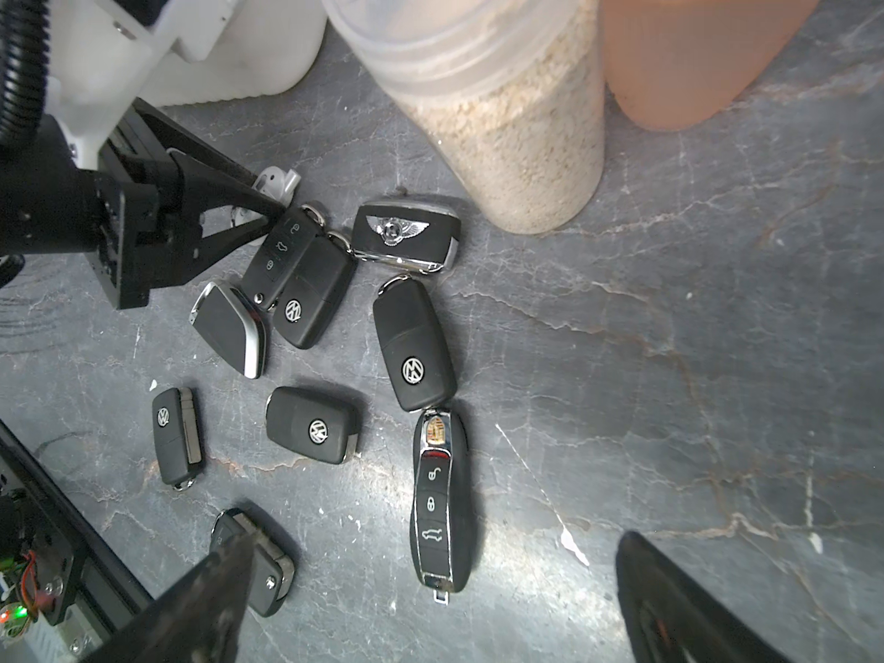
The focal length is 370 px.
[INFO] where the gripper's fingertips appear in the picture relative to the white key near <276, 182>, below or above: below
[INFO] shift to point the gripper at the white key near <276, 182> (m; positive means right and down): (-0.11, -0.06)
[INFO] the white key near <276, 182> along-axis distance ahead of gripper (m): 0.20
